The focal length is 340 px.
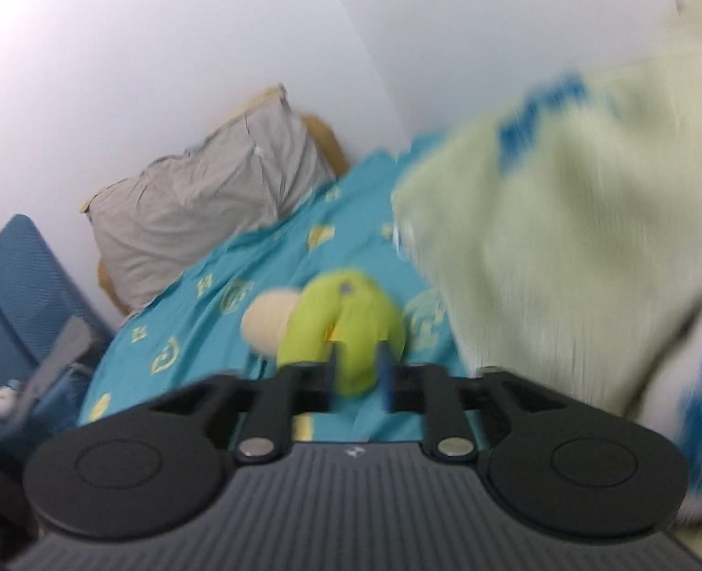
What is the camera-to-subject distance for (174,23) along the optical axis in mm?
724

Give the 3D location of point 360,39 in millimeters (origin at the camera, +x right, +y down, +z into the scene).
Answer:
(28, -801, 903)

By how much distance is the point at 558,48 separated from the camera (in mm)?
380

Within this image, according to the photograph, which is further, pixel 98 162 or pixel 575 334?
pixel 98 162

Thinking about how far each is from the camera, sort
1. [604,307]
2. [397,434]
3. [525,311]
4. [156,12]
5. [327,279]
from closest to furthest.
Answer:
1. [604,307]
2. [525,311]
3. [397,434]
4. [327,279]
5. [156,12]

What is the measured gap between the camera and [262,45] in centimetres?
84.8

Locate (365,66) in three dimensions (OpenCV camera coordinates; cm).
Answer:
(4.7, -73.5, 97.4)

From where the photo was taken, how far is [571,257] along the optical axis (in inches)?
3.59

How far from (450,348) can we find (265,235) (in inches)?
22.06

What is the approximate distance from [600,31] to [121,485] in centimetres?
61.9

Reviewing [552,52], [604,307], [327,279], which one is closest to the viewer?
[604,307]

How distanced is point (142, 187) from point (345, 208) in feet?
1.937

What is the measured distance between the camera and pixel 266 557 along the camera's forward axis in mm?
34

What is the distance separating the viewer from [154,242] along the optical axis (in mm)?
782

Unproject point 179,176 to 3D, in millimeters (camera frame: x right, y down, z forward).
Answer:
(-472, -293, 812)

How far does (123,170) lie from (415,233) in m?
1.091

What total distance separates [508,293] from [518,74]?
61.9 cm

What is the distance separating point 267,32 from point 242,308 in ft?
2.933

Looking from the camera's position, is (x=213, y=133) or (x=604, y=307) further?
(x=213, y=133)

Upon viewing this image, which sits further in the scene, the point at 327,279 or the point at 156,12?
the point at 156,12

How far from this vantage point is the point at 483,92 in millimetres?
635

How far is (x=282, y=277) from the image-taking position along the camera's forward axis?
0.556 metres

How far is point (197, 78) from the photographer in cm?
83.2
